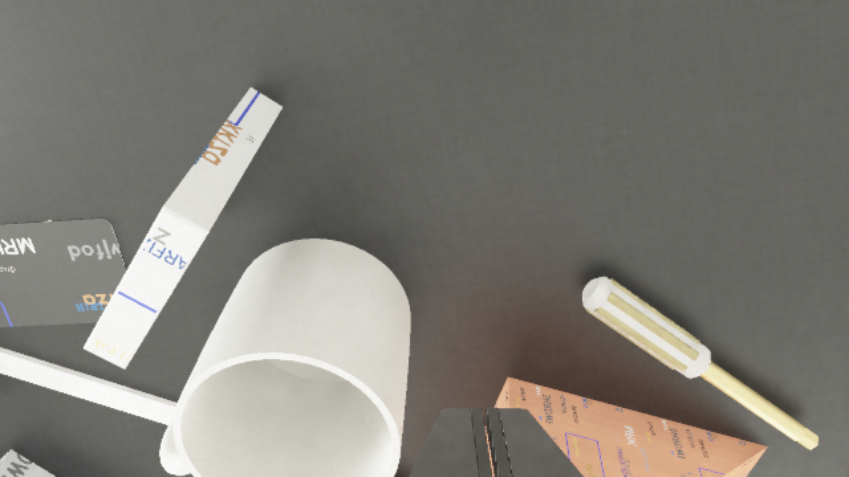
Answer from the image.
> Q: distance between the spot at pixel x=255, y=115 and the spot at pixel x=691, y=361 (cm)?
about 21.0 centimeters
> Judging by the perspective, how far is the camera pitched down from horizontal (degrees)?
about 60°
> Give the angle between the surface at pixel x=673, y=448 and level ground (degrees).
about 90°
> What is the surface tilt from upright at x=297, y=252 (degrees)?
about 2°
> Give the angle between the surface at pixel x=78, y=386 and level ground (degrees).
about 0°
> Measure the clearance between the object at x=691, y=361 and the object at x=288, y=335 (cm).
about 7.5 centimeters
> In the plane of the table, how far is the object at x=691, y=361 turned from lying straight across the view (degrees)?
about 36°
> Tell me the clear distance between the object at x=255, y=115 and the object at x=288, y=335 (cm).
about 2.4 centimeters
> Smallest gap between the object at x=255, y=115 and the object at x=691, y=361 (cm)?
about 14.7 centimeters
